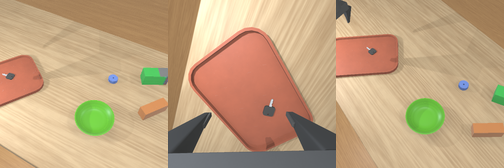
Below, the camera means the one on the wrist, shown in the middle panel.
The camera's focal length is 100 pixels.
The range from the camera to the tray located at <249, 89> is 23.8 cm.
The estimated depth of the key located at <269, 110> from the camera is 25.1 cm.
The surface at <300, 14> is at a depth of 19.1 cm.
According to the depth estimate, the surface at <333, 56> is 21.6 cm from the camera.
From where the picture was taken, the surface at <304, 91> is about 24.2 cm away.
